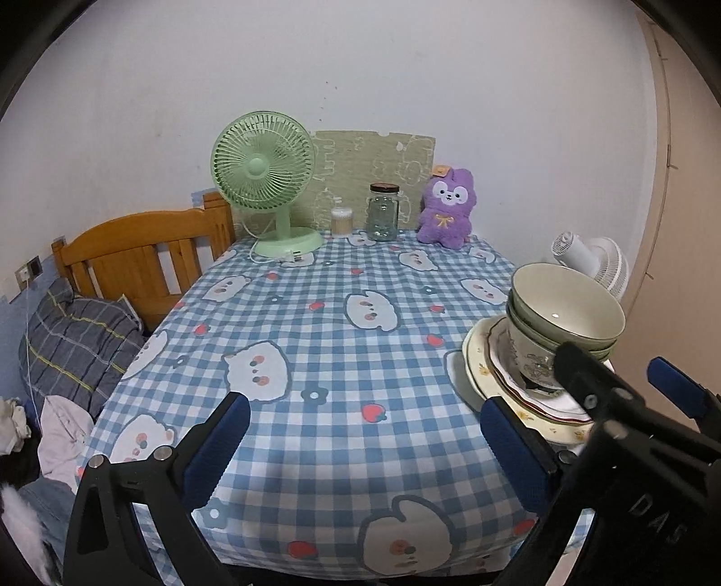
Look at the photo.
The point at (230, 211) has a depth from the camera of 672 millimeters.
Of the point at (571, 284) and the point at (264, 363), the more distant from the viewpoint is the point at (264, 363).
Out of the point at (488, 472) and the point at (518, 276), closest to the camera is the point at (488, 472).
